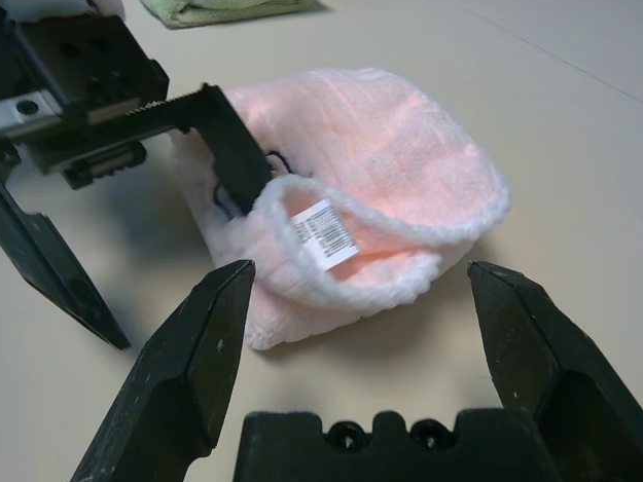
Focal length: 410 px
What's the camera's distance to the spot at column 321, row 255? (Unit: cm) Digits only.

15.5

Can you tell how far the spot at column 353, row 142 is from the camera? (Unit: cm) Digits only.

19.9

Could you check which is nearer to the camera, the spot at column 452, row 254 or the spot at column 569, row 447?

spot at column 569, row 447

